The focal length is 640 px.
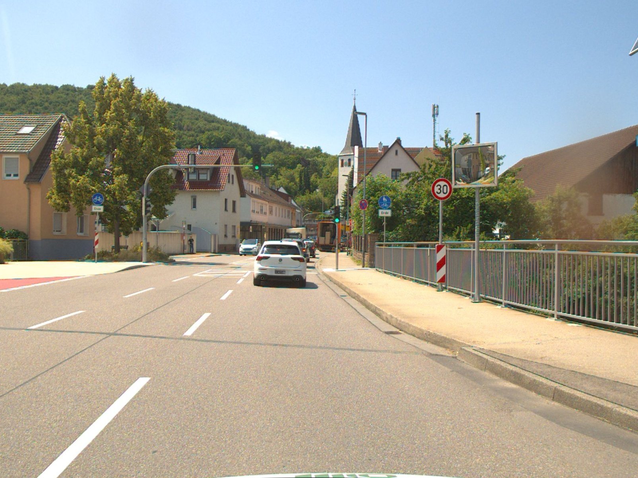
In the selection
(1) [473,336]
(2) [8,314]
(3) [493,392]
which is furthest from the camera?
(2) [8,314]

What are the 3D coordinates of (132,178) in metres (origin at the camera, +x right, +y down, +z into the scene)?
(-11.11, -3.46, 38.35)

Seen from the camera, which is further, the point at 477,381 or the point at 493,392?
the point at 477,381

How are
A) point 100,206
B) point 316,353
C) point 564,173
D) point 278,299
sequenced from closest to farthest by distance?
point 316,353
point 278,299
point 100,206
point 564,173

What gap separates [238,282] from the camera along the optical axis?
22.3 metres

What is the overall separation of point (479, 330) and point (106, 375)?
215 inches

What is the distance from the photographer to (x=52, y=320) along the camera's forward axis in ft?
37.4

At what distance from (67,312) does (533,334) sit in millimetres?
8706

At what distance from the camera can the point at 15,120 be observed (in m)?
45.3

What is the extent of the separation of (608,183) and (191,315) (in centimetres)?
3918

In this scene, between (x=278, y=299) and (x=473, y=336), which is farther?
(x=278, y=299)

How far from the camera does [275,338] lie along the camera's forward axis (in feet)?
32.0

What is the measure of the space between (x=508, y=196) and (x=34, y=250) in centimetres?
2939

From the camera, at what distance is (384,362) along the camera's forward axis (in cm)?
803

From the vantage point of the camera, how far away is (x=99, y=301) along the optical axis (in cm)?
1468

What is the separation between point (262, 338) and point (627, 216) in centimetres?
3187

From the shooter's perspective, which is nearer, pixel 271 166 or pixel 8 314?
pixel 8 314

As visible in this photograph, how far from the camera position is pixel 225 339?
9.59m

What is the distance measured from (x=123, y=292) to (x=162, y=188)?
2268 cm

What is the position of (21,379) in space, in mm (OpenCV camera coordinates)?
(-3151, 1420, 6791)

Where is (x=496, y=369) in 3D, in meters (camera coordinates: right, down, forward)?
(2.04, 1.44, 7.45)

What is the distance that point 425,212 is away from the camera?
3447 centimetres

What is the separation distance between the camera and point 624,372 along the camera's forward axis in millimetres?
6773
